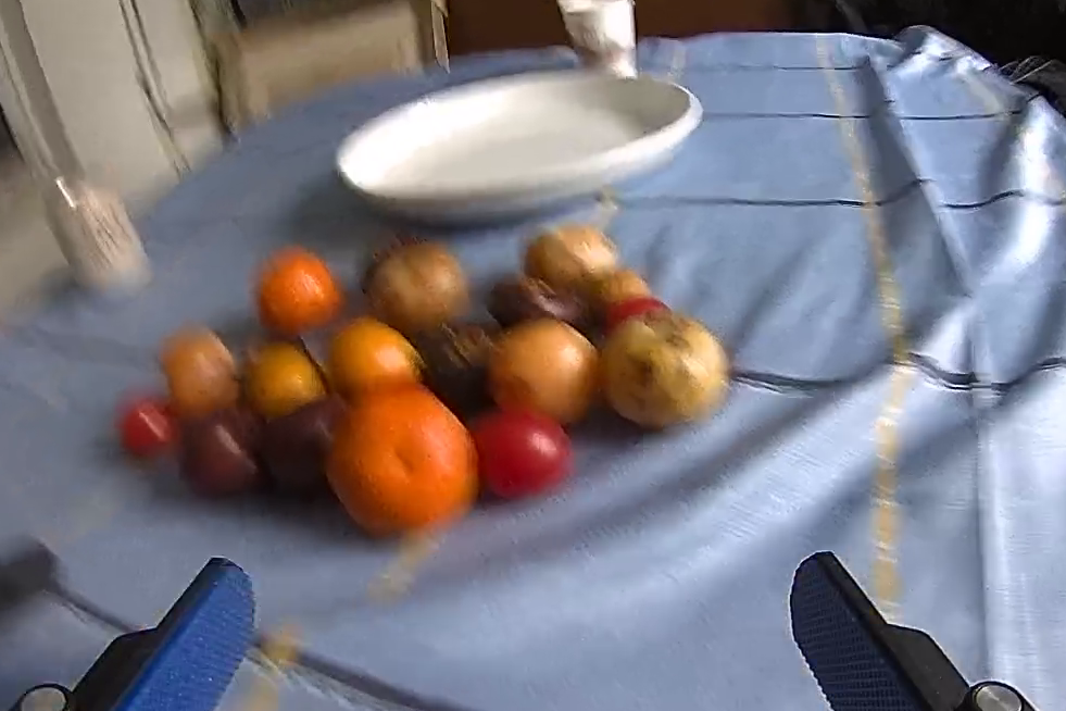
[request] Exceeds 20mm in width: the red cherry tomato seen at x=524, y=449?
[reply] Yes.
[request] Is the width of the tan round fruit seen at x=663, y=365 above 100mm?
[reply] No.
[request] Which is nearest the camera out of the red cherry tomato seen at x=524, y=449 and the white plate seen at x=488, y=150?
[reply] The red cherry tomato.
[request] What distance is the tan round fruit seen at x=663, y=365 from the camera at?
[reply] 219mm.
